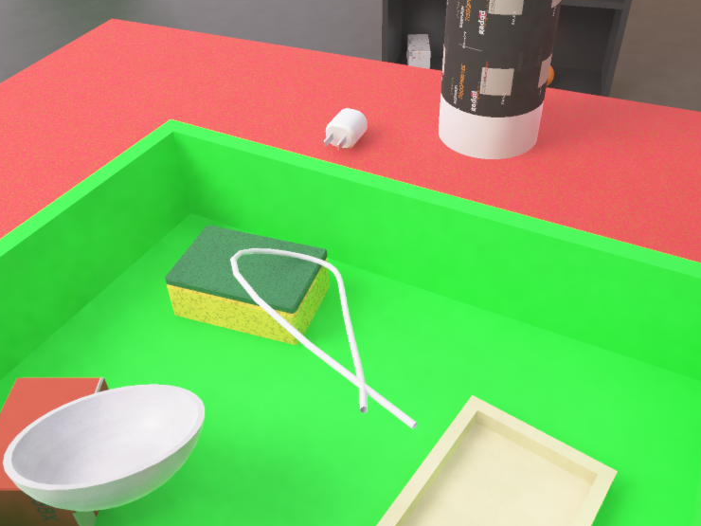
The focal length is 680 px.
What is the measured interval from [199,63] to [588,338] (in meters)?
0.52

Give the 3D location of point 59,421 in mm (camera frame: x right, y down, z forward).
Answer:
(-134, 73, 316)

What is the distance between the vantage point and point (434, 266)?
0.44m

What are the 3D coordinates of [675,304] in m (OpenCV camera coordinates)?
(0.177, 0.023, 0.369)

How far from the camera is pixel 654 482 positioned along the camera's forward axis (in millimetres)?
345

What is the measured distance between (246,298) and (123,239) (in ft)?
0.39

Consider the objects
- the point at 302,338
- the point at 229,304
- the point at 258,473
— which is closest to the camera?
the point at 302,338

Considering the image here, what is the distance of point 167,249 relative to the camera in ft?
1.62

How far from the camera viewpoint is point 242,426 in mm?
377

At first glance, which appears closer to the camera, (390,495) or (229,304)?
(390,495)

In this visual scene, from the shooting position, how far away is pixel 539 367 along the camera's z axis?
0.40 m

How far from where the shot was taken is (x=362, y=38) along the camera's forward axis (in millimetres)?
2464

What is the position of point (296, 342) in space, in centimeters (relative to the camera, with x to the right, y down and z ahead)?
(-3.3, 4.9, 41.7)

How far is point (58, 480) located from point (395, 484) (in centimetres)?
15.9

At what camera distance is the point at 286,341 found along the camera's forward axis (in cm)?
41.9

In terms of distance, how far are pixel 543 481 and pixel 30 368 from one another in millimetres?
302

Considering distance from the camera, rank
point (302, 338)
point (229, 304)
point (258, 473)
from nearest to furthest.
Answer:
point (302, 338), point (258, 473), point (229, 304)

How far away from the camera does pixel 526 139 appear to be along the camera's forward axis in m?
0.57

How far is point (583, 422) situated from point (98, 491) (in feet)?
0.82

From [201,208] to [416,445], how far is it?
0.833 ft

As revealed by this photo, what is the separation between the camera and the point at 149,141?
0.47 metres
